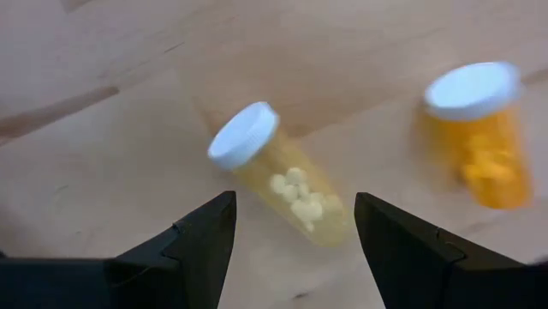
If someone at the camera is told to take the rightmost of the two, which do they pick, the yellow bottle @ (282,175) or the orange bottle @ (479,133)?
the orange bottle
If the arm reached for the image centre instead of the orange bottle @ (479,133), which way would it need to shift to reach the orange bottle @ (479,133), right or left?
right
